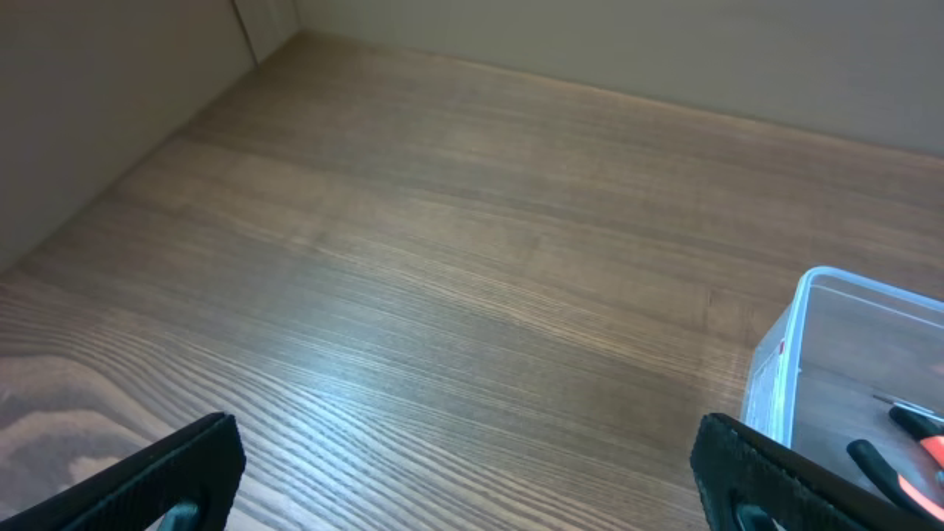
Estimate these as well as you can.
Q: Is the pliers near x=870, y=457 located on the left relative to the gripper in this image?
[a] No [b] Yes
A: [a] No
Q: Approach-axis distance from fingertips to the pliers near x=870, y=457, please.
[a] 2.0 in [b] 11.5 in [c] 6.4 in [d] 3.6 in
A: [c] 6.4 in
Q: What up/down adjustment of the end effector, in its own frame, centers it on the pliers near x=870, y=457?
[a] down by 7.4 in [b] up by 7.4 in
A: [a] down by 7.4 in
